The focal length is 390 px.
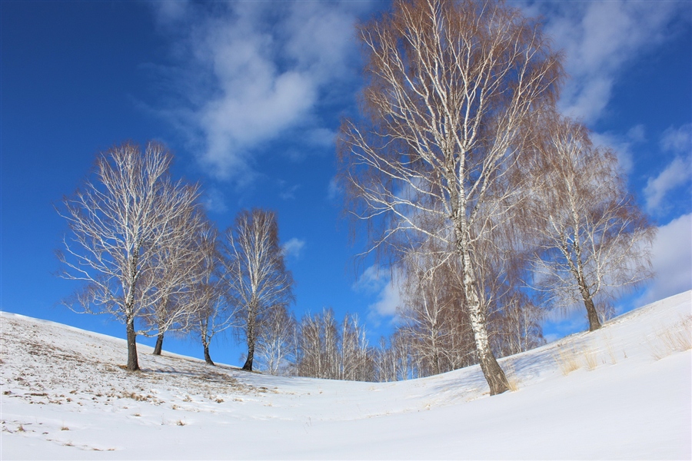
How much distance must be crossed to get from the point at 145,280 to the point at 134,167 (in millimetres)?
4432

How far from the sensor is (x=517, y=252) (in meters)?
9.62

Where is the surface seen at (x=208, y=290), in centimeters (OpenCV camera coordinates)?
(-603, 265, 1706)

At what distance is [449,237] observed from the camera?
849cm

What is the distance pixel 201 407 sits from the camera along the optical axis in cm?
908

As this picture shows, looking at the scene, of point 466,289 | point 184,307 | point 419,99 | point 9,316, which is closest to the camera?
point 466,289

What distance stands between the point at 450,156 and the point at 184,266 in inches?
469

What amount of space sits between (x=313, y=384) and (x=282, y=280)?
692 cm

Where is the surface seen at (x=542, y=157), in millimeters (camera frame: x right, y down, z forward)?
(4684, -1732, 9266)

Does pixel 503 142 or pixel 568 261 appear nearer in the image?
pixel 503 142

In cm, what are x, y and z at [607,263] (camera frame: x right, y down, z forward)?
(1052, 135, 1566)

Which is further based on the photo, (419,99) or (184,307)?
(184,307)

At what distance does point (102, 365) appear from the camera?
43.4 ft

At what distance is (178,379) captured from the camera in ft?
44.6

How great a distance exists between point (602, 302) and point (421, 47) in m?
14.1

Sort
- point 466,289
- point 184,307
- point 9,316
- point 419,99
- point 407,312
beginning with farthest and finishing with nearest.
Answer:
point 407,312
point 9,316
point 184,307
point 419,99
point 466,289

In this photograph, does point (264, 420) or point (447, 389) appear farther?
point (447, 389)

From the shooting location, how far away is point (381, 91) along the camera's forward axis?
8.97 meters

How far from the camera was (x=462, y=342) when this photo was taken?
79.5 ft

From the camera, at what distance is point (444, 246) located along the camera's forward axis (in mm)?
8477

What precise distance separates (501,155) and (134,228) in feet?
42.3

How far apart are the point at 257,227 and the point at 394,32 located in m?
16.7

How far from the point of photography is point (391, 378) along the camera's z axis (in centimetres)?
4647
